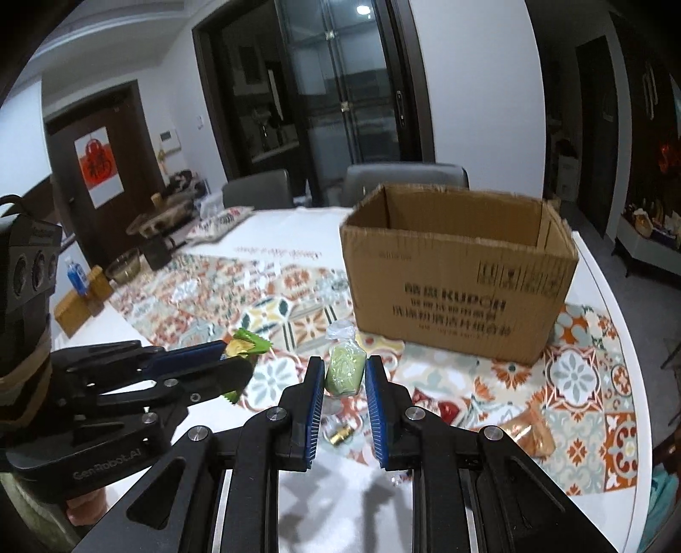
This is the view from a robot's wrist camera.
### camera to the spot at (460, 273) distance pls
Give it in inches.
Maybe 8.6 in.

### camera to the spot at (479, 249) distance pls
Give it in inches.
Maybe 7.7 in.

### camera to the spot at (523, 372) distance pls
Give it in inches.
Maybe 9.7 in.

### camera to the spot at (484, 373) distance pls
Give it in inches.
Maybe 10.3 in.

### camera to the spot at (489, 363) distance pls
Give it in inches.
Maybe 10.6 in.

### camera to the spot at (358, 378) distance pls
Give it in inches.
Maybe 4.6 in.

